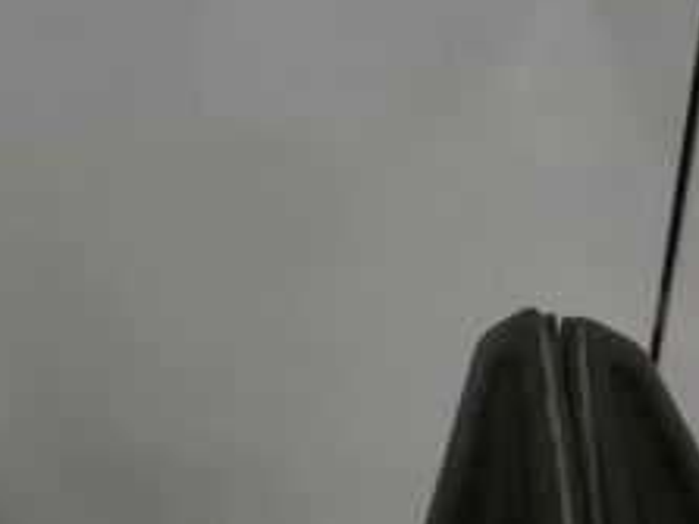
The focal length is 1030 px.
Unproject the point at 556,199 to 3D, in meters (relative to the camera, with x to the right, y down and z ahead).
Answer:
(0.076, -0.023, 0.371)

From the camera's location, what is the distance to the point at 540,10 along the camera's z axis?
319mm

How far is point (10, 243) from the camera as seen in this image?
465 millimetres

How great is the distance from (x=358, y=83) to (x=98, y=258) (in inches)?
6.36

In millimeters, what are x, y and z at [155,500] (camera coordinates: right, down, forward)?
(-110, 138, 599)

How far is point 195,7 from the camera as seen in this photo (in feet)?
1.183

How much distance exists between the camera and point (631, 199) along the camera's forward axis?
1.187 feet

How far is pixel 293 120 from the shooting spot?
0.383 m

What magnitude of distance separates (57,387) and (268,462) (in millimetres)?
112

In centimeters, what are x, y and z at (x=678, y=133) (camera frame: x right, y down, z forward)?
(11.0, -4.3, 33.7)

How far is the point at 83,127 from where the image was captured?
411 millimetres

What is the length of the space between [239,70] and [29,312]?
0.187m

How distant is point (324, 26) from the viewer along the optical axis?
35.0 centimetres

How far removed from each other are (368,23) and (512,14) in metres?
0.048

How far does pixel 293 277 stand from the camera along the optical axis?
0.442 meters

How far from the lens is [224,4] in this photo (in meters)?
0.356
